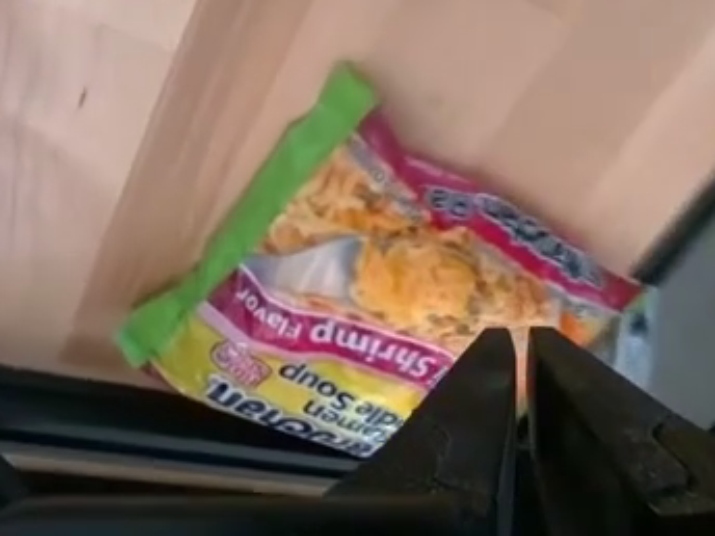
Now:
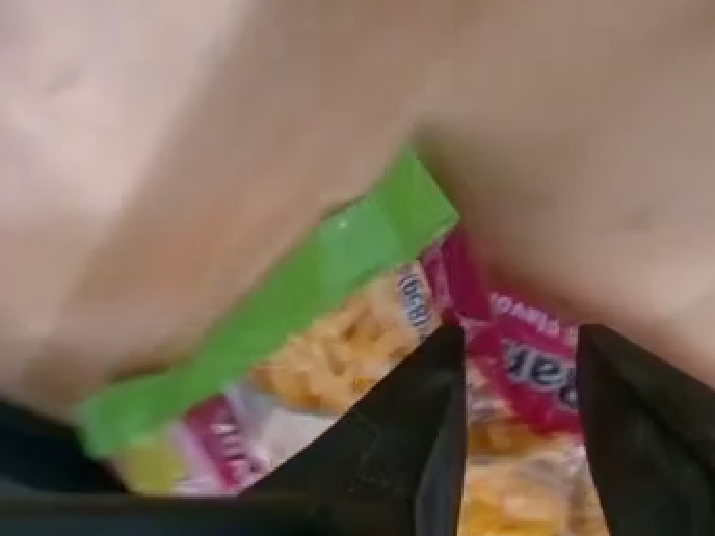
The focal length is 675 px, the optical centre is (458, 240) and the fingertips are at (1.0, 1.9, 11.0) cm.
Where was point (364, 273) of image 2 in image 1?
[327, 148]
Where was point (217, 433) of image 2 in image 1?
[237, 299]
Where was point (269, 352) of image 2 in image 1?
[268, 225]
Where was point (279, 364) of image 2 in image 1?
[276, 230]
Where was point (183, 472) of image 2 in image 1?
[216, 339]
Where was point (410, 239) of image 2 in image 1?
[352, 118]
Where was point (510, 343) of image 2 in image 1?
[427, 187]
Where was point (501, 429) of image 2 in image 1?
[424, 228]
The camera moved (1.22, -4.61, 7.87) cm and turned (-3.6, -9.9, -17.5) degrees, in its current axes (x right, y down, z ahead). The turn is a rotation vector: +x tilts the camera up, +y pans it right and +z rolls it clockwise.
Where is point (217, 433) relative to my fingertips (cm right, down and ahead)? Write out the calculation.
Match in image 1: (237, 299)
Lens distortion: small
With the camera's turn undone = (237, 299) rotated by (3.6, 9.9, 17.5) degrees = (358, 206)
Parallax in y = 206 − 433 = -227 px
Pixels from centre = 206 − 240 = -34 px
Depth = (focal length × move down − pixels from centre × move ahead) / parallax = (675 × (-4.61) − (-34) × 7.87) / (-227) = (-3111.75 − (-267.58)) / (-227) = -2844.17 / (-227) = 12.5 cm
Right of the camera = (x − centre x) × depth / focal length = (217 − 458) × 12.5 / 675 = -4.5 cm
Down from the camera = (y − centre y) × depth / focal length = (433 − 240) × 12.5 / 675 = 3.6 cm
From the fingertips = (right, down, depth) − fingertips = (-4.5, 3.6, 12.5) − (1.0, 1.9, 11.0) = (-5.5, 1.7, 1.5) cm
Between the fingers? no
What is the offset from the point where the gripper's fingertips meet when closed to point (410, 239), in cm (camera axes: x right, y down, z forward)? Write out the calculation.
Match in image 1: (352, 118)
Lens distortion: small
With the camera's turn undone = (352, 118) rotated by (3.6, 9.9, 17.5) degrees = (515, 66)
Parallax in y = 66 − 239 = -173 px
Pixels from centre = 66 − 240 = -174 px
Depth = (focal length × move down − pixels from centre × move ahead) / parallax = (675 × (-4.61) − (-174) × 7.87) / (-173) = (-3111.75 − (-1369.38)) / (-173) = -1742.37 / (-173) = 10.1 cm
Right of the camera = (x − centre x) × depth / focal length = (410 − 458) × 10.1 / 675 = -0.7 cm
Down from the camera = (y − centre y) × depth / focal length = (239 − 240) × 10.1 / 675 = 0.0 cm
From the fingertips = (right, down, depth) − fingertips = (-0.7, 0.0, 10.1) − (1.0, 1.9, 11.0) = (-1.7, -1.9, -0.9) cm
Between the fingers? no
